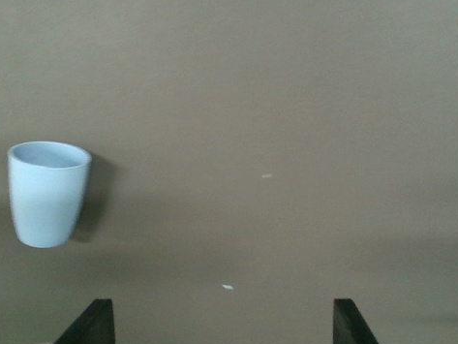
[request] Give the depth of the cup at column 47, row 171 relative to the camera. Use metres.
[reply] 0.379 m
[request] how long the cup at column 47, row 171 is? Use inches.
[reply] 4.7 in
